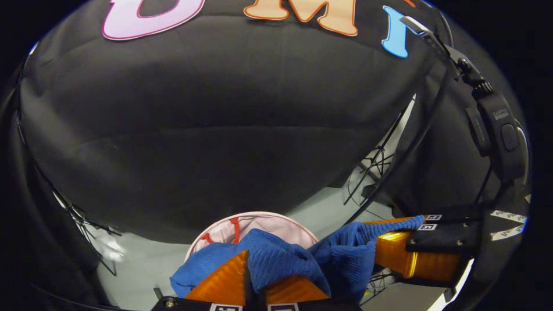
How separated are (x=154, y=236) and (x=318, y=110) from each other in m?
0.890

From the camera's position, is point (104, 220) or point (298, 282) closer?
point (298, 282)

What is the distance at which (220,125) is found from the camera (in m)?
0.468

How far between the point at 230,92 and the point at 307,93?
0.685 ft

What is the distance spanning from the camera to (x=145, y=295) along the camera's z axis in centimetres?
43.9

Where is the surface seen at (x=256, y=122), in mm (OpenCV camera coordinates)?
(-54, -104, 498)

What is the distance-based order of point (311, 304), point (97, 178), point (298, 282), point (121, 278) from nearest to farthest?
point (311, 304) < point (298, 282) < point (97, 178) < point (121, 278)

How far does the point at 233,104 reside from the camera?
44.4cm

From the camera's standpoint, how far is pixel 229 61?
1.220ft

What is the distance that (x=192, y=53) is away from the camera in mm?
326

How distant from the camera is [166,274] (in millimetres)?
561

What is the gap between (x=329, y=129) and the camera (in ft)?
1.997

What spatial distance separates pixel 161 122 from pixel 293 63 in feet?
1.223

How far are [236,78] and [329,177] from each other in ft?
1.950

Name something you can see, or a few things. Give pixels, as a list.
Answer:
- blue knitted garment [291,258]

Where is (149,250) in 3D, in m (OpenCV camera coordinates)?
(-0.606, 0.502, 0.624)

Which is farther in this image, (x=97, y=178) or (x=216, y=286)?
(x=97, y=178)

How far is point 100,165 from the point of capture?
0.371 meters
